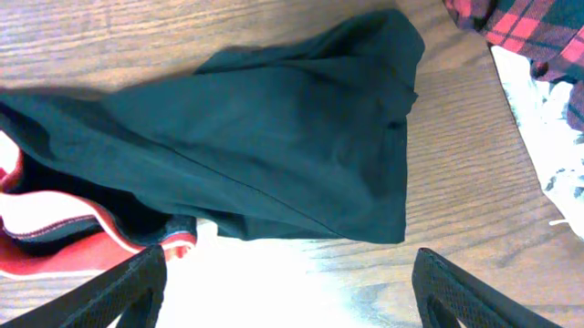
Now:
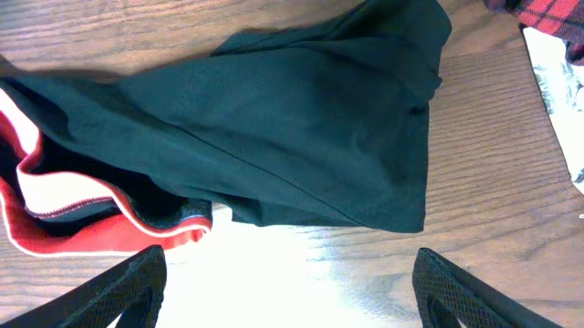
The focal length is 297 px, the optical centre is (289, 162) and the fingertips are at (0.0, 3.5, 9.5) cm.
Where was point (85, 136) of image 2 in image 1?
[67, 154]
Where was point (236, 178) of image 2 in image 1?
[221, 194]
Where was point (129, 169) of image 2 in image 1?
[112, 187]
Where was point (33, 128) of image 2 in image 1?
[13, 147]
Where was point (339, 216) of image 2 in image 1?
[323, 229]
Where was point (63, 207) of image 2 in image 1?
[44, 226]
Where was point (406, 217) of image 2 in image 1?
[387, 228]
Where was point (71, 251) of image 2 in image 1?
[52, 272]
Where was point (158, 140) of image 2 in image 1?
[142, 158]
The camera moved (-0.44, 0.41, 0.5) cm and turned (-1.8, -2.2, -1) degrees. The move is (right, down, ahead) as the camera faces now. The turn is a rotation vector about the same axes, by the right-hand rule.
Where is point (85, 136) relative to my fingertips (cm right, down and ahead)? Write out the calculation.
In image 1: (67, 154)
Lens distortion: small
With the camera's turn undone = (67, 154) rotated by (1.8, 2.2, 1) degrees = (84, 141)
Disparity in y = 141 - 136 = 5 px, too small to triangulate
Depth by eye ≈ 24.3 cm
Right of the camera ≈ -16.9 cm
Down from the camera ≈ -2.2 cm
Offset = (right, down, depth) - fingertips = (-16.9, -2.2, 24.3) - (0.0, 3.5, 9.5) = (-16.9, -5.7, 14.8) cm
If I closed now, would that point be between the fingertips? no
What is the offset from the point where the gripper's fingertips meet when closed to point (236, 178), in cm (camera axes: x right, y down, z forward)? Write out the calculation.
In image 1: (221, 194)
Lens distortion: small
With the camera's turn undone = (221, 194) rotated by (1.8, 2.2, 1) degrees = (233, 183)
Disparity in y = 183 - 178 = 5 px, too small to triangulate
Depth by eye ≈ 23.7 cm
Right of the camera = (x - centre x) · depth / focal length = (236 - 289) · 23.7 / 297 = -4.2 cm
Down from the camera = (y - centre y) · depth / focal length = (178 - 162) · 23.7 / 297 = 1.3 cm
Offset = (right, down, depth) - fingertips = (-4.2, 1.3, 23.7) - (0.0, 3.5, 9.5) = (-4.2, -2.2, 14.2) cm
If I closed now, would that point be between the fingertips? no
